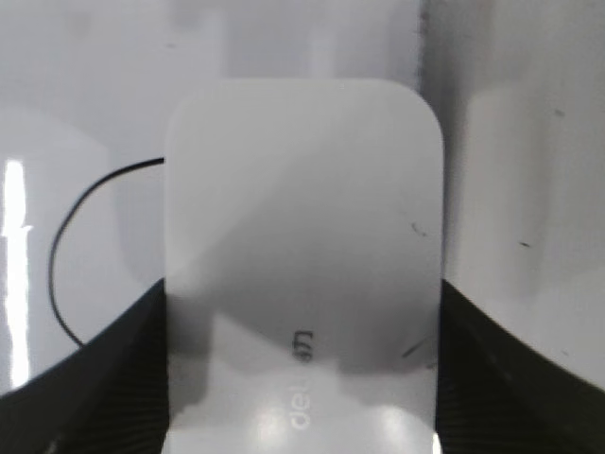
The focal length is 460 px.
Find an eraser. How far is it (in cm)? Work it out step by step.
Location: (302, 237)
Endpoints: (166, 265), (441, 267)
Size in pixels = sqrt((441 - 166)**2 + (267 - 265)**2) = 275 px
Real size ~ 6.0 cm
Depth = focal length * real size / size in pixels = 460 * 6.0 / 275 = 10.0 cm
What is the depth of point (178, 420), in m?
0.104
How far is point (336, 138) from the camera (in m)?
0.099
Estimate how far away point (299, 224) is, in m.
0.100
